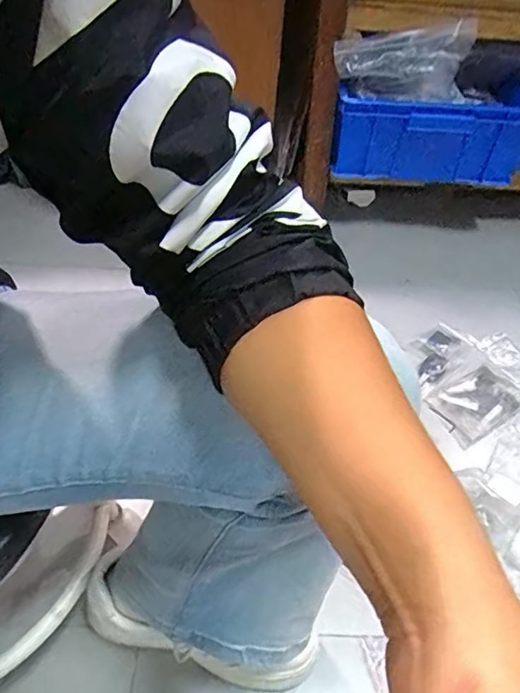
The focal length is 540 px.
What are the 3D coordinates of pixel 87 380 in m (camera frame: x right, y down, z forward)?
(-0.105, 0.021, 0.329)

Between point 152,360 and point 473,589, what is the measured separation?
0.691 feet

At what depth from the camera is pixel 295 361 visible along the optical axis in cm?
22.4

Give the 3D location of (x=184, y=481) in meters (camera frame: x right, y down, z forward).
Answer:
(-0.044, 0.078, 0.310)

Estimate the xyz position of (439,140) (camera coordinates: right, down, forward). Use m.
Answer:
(0.320, -0.368, 0.962)

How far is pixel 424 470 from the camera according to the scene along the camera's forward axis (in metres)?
0.185

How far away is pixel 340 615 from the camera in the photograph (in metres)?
0.612

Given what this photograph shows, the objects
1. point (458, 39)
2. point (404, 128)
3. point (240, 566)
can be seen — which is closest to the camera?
point (240, 566)

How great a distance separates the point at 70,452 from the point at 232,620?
0.224m

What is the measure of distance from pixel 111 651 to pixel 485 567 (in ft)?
1.755

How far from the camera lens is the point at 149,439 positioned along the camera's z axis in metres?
0.312

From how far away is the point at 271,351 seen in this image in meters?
0.229

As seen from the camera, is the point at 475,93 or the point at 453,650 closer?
the point at 453,650

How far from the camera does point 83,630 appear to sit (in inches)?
23.16

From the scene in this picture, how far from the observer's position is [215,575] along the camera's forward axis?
1.327 feet

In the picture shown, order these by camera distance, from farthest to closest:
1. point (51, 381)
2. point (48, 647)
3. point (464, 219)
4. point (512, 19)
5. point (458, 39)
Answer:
1. point (464, 219)
2. point (458, 39)
3. point (512, 19)
4. point (48, 647)
5. point (51, 381)

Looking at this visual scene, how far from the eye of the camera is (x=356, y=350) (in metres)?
0.222

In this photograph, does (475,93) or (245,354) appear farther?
(475,93)

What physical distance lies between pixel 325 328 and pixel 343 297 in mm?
22

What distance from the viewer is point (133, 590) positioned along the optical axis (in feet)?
1.592

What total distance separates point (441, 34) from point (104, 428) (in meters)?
0.791

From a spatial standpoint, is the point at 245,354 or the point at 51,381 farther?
the point at 51,381

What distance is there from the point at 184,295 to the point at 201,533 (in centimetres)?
19.2
